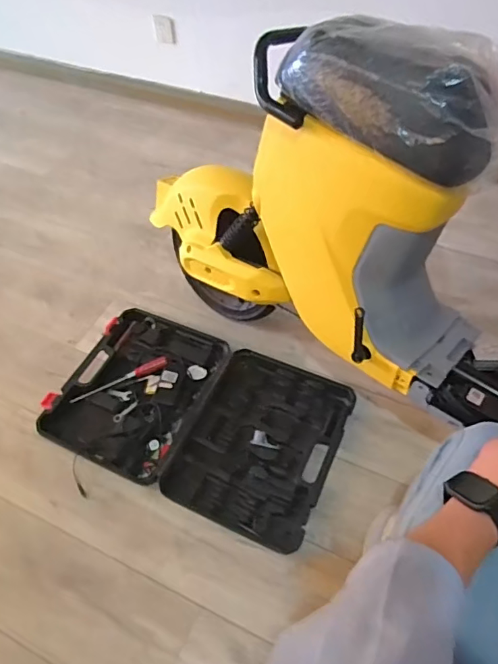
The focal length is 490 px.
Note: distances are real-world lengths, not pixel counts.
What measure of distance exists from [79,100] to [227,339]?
126.5 cm

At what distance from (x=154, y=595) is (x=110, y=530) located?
0.158m

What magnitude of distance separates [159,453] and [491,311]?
1027 millimetres

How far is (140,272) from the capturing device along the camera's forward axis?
4.882ft

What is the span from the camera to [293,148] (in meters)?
0.839

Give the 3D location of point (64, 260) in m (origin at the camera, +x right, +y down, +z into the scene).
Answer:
(-0.577, -0.225, 1.543)

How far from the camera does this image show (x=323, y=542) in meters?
0.998

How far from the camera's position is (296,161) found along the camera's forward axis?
2.784 ft

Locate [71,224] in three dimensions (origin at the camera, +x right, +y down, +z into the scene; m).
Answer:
(-0.589, -0.358, 1.642)

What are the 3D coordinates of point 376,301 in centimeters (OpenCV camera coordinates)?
(23.9, -5.7, 92.2)

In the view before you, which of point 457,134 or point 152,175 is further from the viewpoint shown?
point 152,175

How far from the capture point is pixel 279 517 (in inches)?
40.26

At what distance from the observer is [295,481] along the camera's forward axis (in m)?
1.063

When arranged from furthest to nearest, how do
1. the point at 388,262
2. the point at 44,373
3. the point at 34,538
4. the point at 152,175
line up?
the point at 152,175
the point at 44,373
the point at 34,538
the point at 388,262

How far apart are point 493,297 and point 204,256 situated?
2.868ft

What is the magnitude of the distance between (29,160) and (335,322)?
1.434m

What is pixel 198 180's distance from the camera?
113.1 cm

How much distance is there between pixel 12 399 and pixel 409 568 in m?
1.110

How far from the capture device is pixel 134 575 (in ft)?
3.278

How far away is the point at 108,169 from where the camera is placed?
1.747 metres

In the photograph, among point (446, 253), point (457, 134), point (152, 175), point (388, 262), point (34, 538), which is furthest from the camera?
point (152, 175)

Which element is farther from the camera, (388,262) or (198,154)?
(198,154)

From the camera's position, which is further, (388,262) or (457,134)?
(388,262)
